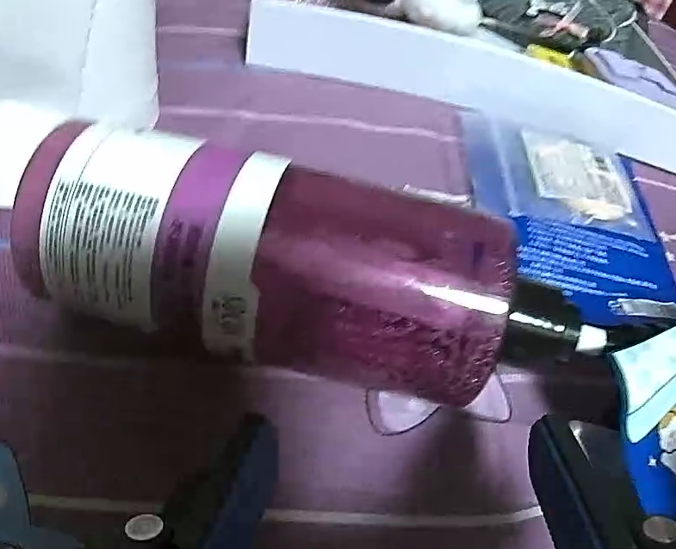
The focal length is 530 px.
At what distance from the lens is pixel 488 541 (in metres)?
0.13

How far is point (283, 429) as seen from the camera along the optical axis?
14.3 centimetres

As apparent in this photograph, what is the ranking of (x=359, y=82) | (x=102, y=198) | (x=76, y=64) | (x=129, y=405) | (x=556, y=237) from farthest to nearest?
1. (x=359, y=82)
2. (x=556, y=237)
3. (x=76, y=64)
4. (x=129, y=405)
5. (x=102, y=198)

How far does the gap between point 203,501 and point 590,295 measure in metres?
0.17

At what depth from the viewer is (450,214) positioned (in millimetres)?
130

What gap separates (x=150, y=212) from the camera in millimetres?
118

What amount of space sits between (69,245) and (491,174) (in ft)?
0.56

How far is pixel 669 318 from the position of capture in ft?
0.59

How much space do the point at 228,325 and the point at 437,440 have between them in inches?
2.75

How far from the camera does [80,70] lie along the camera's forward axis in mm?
167

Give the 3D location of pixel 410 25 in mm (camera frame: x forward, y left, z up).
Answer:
(233, -32, 120)

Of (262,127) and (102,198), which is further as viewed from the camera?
(262,127)

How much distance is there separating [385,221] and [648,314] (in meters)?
0.13

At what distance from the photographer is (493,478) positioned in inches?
5.58

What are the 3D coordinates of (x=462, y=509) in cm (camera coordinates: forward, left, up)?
(13.4, -3.4, -6.6)

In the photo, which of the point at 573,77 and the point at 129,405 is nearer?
the point at 129,405

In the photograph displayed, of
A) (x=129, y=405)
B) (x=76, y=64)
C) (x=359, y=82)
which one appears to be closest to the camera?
(x=129, y=405)

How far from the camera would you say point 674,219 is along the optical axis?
0.791 feet

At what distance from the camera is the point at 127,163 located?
0.402 feet

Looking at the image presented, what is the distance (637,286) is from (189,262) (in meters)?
0.18

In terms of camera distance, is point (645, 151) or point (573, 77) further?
point (645, 151)

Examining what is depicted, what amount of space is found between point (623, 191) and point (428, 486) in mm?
171

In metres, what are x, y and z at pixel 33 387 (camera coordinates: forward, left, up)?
(0.137, 0.092, -0.033)
